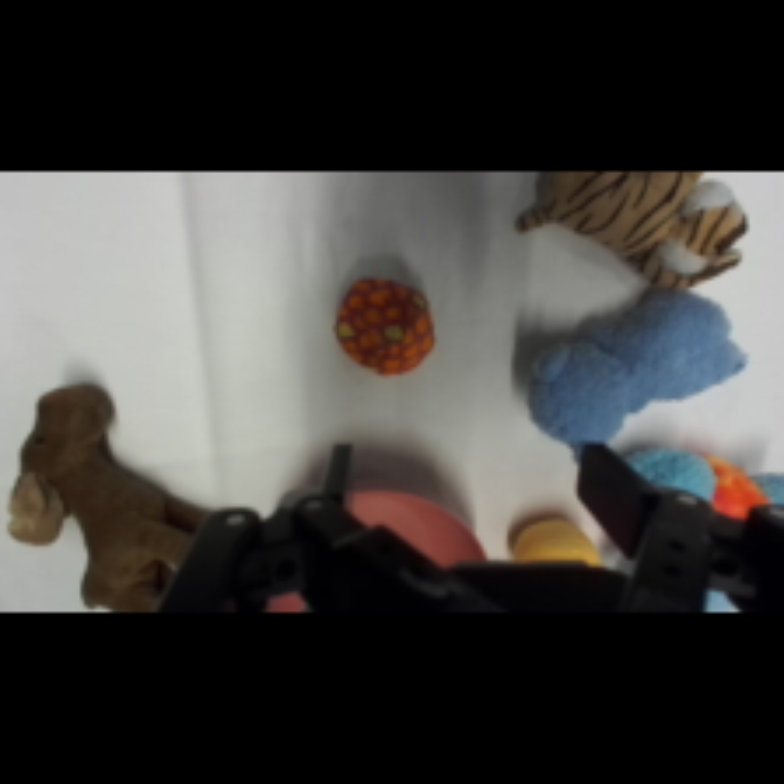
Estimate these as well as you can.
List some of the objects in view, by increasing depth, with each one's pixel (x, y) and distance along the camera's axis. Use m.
tiger plush toy: [677, 229], 0.267 m
orange patterned ball: [386, 327], 0.280 m
blue plush toy: [670, 344], 0.285 m
blue and orange plush toy: [729, 491], 0.311 m
brown plush dog: [138, 533], 0.312 m
pink bowl: [446, 540], 0.356 m

